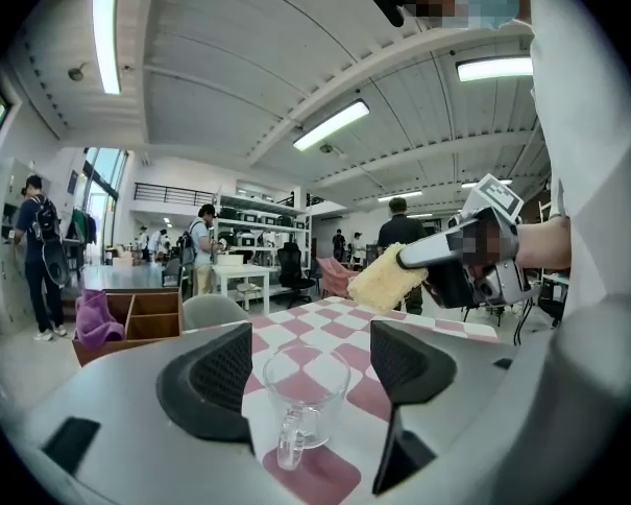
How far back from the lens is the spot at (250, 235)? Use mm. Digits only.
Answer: 2642
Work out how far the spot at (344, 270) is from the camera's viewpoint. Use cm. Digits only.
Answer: 306.8
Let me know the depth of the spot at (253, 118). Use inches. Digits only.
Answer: 69.9
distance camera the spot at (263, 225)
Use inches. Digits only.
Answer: 106.8
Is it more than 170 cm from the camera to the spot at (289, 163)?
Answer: Yes
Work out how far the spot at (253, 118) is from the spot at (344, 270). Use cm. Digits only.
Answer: 303.7
